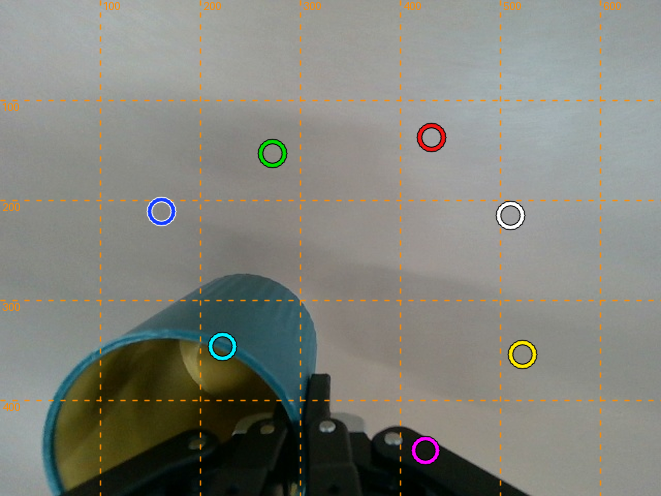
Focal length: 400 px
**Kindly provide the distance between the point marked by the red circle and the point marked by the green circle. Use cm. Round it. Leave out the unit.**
11

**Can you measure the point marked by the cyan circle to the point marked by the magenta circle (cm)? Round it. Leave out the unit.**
7

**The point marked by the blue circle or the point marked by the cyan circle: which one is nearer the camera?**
point marked by the cyan circle

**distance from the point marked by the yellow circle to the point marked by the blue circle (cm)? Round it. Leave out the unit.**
29

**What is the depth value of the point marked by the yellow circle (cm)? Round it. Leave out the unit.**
30

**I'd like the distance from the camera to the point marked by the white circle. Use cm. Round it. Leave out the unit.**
27

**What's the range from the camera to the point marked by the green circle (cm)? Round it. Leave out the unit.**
28

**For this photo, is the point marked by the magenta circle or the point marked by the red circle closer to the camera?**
point marked by the magenta circle

